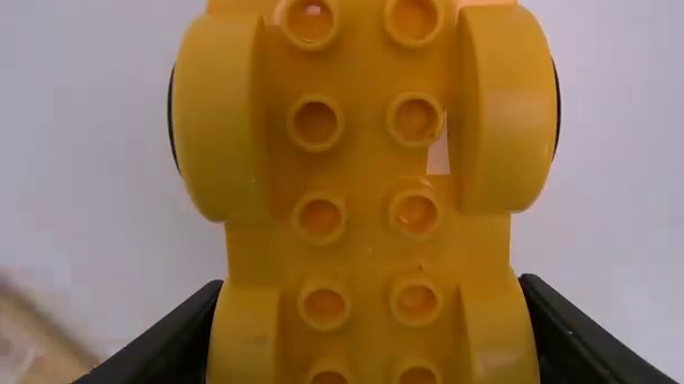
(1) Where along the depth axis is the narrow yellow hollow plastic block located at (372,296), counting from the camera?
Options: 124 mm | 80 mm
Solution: 80 mm
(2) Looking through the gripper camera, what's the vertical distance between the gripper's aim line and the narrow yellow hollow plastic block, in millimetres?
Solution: 13 mm up
